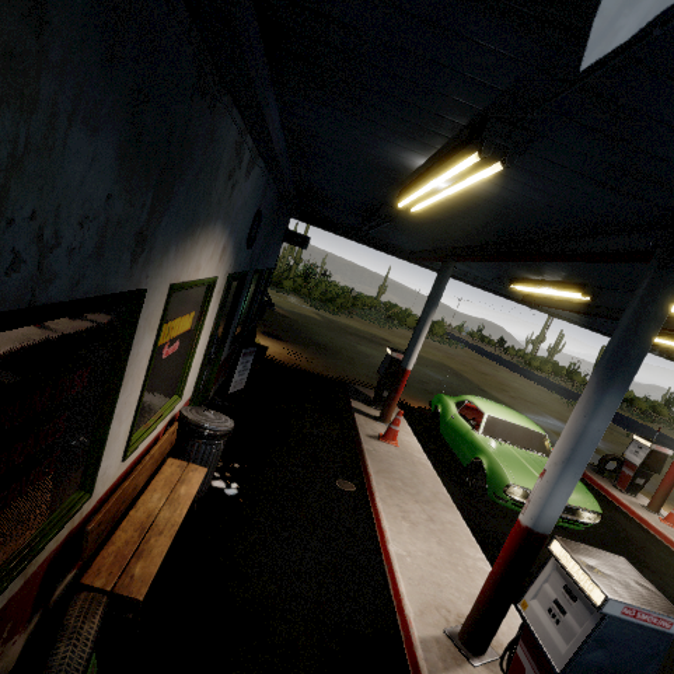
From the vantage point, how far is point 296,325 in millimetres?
21856

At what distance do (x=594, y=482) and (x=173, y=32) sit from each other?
13995mm

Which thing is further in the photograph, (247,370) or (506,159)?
(247,370)

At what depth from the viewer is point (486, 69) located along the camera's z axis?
8.20 ft

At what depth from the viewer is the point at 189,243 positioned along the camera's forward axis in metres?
3.66

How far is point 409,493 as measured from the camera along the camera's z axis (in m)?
7.03

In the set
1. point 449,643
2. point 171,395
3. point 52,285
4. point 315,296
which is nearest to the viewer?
point 52,285

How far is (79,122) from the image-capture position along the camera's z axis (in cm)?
169

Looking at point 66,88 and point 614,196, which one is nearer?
point 66,88

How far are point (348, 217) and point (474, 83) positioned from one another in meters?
8.47

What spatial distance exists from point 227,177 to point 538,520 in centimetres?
412

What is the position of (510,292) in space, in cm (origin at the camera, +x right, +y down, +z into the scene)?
(520, -129, 1386)

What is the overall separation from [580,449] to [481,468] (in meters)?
4.78

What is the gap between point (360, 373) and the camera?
1573 centimetres

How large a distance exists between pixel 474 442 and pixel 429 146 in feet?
21.1

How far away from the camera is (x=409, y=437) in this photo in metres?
9.91

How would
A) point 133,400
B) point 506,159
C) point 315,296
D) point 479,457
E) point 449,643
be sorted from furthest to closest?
point 315,296 → point 479,457 → point 449,643 → point 133,400 → point 506,159

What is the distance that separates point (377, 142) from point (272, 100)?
1.03 m

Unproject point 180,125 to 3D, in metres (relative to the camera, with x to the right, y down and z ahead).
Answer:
(-0.92, -1.22, 2.68)

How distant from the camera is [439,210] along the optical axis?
644 cm

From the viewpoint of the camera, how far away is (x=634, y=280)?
635 centimetres

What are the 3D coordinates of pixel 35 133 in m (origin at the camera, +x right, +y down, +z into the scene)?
(-0.98, -0.65, 1.47)

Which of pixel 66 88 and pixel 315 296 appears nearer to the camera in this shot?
pixel 66 88
